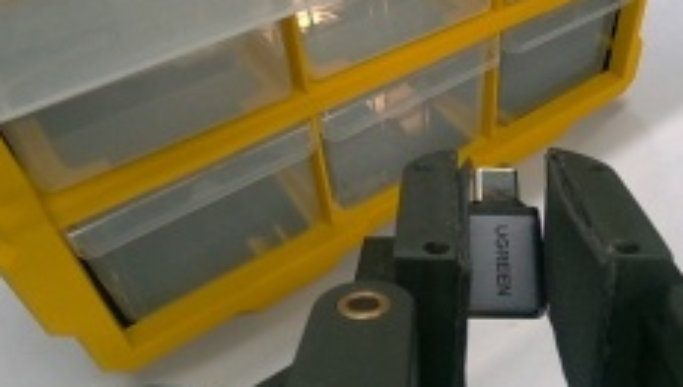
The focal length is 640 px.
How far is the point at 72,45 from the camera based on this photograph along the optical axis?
0.158 meters

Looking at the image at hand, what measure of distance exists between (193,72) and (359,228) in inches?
5.53

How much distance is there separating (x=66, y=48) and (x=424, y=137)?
0.832 feet

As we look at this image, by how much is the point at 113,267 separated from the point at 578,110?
30.6 cm

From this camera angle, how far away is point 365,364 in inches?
2.50

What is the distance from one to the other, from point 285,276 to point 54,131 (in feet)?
0.477

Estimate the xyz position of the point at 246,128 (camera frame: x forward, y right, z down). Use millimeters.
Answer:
(299, -41, -30)

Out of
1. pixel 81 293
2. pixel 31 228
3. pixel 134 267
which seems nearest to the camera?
pixel 31 228

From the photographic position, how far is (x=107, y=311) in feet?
1.046

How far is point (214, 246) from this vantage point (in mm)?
344

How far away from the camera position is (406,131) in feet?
1.219

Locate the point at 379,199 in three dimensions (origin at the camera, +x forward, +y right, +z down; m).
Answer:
(0.384, 0.024, 0.003)

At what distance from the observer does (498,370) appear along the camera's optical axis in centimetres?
32.7

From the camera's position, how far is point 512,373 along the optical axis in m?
0.324

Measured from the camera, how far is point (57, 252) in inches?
10.92

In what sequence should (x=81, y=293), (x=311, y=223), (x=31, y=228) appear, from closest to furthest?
(x=31, y=228)
(x=81, y=293)
(x=311, y=223)

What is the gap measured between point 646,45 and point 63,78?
1.588 feet

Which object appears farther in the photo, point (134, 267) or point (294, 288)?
point (294, 288)

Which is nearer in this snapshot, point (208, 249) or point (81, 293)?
point (81, 293)

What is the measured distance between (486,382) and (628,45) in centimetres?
25.9

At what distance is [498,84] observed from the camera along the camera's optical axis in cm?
38.8

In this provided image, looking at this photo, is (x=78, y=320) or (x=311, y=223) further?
(x=311, y=223)

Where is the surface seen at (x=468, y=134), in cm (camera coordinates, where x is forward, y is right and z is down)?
(40.4, 8.2, -3.8)
